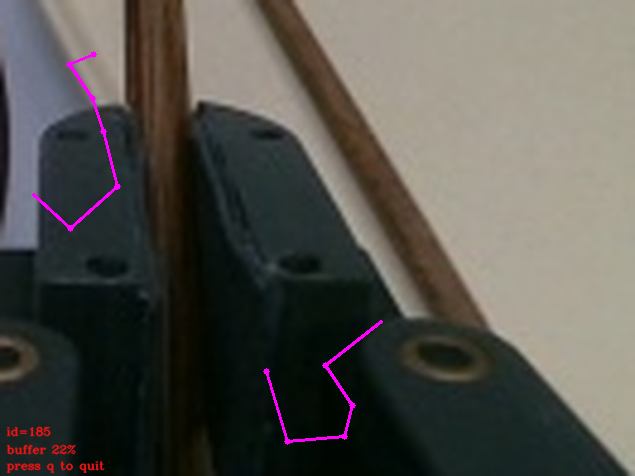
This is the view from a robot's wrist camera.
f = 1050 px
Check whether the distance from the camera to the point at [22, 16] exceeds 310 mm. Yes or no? No.
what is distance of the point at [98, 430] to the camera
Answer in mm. 79
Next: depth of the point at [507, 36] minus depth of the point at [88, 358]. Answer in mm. 143
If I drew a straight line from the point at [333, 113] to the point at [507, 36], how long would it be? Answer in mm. 44
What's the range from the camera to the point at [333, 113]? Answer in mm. 200
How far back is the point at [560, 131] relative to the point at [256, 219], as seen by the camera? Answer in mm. 124
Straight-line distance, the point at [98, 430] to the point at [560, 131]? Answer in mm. 149
